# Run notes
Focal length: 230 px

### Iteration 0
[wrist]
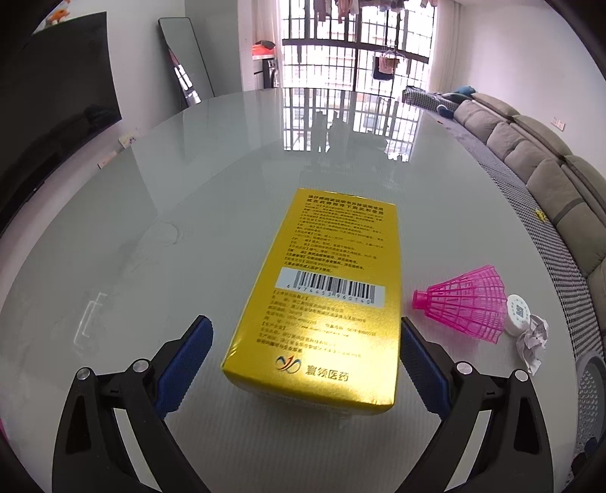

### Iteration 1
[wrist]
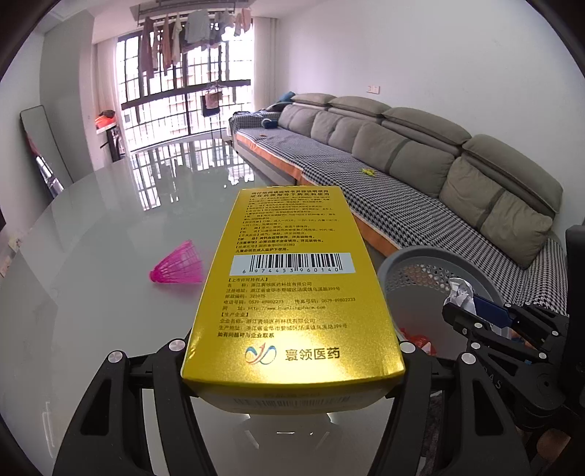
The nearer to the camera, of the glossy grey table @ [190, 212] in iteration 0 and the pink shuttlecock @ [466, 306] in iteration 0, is the pink shuttlecock.
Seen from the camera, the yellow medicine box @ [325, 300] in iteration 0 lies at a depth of 10.1 cm.
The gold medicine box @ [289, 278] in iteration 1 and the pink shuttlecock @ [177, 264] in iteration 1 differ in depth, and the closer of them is the gold medicine box.
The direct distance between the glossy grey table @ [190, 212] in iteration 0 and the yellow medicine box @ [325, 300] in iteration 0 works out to 21.0 cm.
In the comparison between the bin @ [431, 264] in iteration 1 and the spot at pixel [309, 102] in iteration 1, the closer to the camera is the bin @ [431, 264] in iteration 1.
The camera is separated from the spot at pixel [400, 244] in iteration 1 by 88.2 cm.
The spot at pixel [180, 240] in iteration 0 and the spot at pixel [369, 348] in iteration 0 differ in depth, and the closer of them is the spot at pixel [369, 348] in iteration 0.
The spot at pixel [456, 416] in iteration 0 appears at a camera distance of 4.3 cm.
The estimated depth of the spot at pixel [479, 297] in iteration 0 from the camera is 13.2 cm.
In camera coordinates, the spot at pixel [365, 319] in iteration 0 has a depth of 9.5 cm.
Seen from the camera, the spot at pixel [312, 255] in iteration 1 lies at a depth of 10.6 cm.
